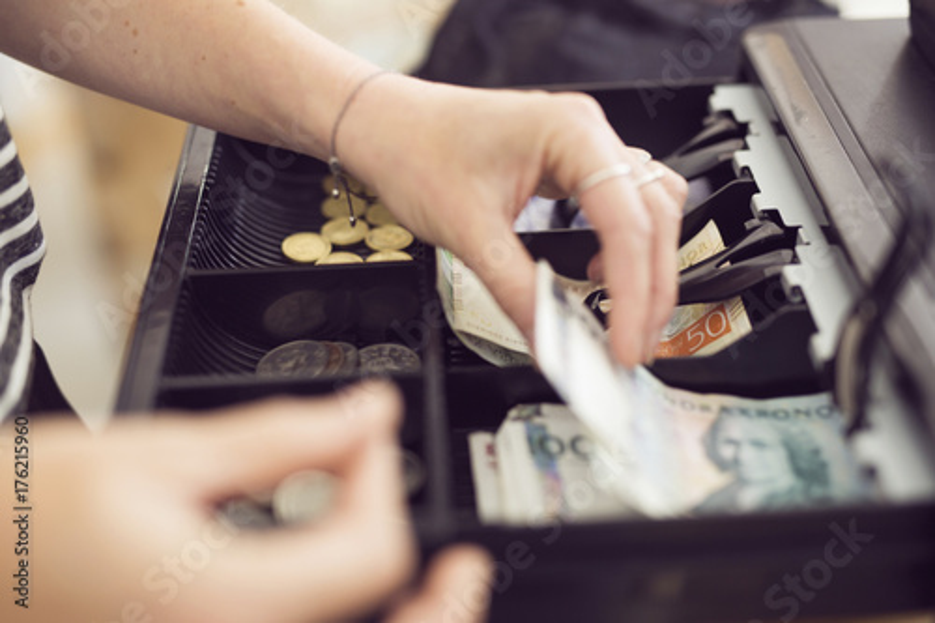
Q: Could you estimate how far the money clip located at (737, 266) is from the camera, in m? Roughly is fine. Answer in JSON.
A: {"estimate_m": 0.42}
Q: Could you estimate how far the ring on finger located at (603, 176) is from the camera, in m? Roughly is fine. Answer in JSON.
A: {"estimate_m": 0.40}
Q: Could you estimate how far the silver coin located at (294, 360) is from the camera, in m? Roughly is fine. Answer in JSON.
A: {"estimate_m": 0.45}
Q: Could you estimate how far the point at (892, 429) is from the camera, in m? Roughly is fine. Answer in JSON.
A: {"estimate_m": 0.37}
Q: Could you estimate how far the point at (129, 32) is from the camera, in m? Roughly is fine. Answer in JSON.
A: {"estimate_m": 0.45}
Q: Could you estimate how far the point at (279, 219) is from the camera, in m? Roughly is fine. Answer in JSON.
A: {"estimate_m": 0.52}
